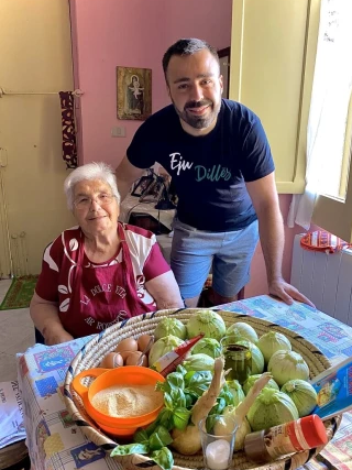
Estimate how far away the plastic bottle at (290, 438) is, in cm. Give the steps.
Endpoints: (244, 452), (325, 428)
Actual span: about 13.1 cm
Span in the image = sqrt((325 - 244)^2 + (452 - 428)^2) = 84 px
Focal length: about 390 px
Depth = focal length * actual span / span in the image = 390 * 13.1 / 84 = 60.8 cm
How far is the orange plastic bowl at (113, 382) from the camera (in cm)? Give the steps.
Endpoints: (72, 381), (163, 381)
Actual span: about 17.4 cm
Span in the image = 163 - 72 = 91 px
Depth = focal length * actual span / span in the image = 390 * 17.4 / 91 = 74.6 cm
